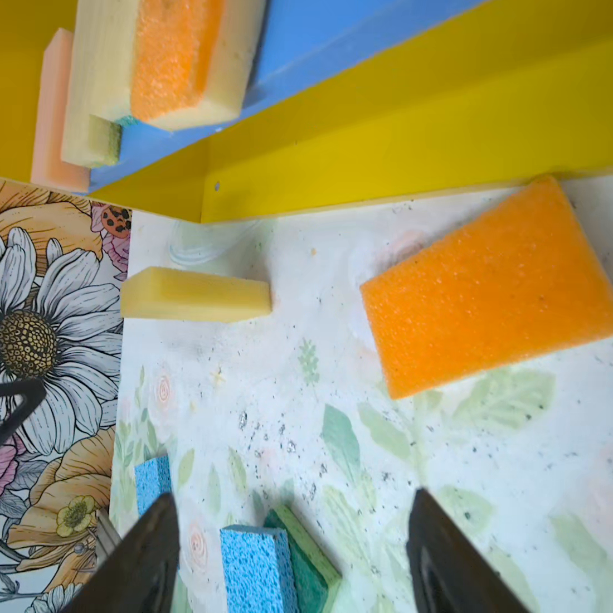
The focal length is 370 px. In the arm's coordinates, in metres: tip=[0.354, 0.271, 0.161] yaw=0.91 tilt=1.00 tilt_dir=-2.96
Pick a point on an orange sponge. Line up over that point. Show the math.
Orange sponge: pixel (497, 286)
Going straight down, the gripper lands at: (508, 429)
Offset right in the image ~ 0.008 m (measured parallel to the ground, though from here the point appears left of the landing spot)
Offset up in the image ~ 0.067 m
Image right, in the arm's axes = (cos(yaw), sin(yaw)) = (cos(0.91), sin(0.91)) = (0.614, 0.790)
Image up, in the arm's axes = (-sin(yaw), cos(yaw)) = (-0.790, 0.614)
Move = offset right * image right + offset up * image up = 0.008 * (0.614, 0.790) + 0.067 * (-0.790, 0.614) = (-0.048, 0.047) m
Target = tip + move = (0.354, 0.271) + (-0.048, 0.047) = (0.306, 0.318) m
Length of the move = sqrt((-0.048)**2 + 0.047**2) = 0.067 m
Lined up already (within 0.02 m)? 0.067 >= 0.02, so no
